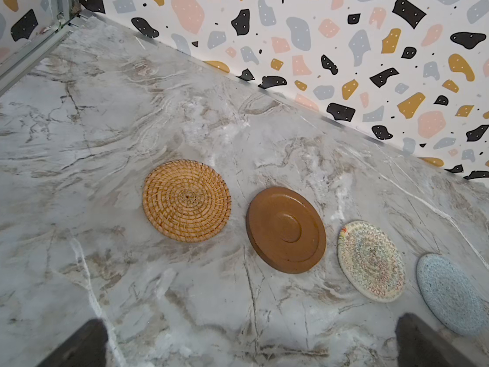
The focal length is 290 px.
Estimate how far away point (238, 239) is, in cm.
35.6
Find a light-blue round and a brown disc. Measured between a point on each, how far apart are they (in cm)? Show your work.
Light-blue round: at (448, 291), depth ≈ 42.0 cm
Brown disc: at (285, 229), depth ≈ 37.9 cm
Offset in the image plane ≈ 25.5 cm
Depth offset = 42.0 - 37.9 = 4.1 cm
Straight-line distance = √(offset in the image plane² + depth offset²) = √(25.5² + 4.1²) = 25.8 cm
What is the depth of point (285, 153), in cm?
47.1
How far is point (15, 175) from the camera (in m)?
0.306
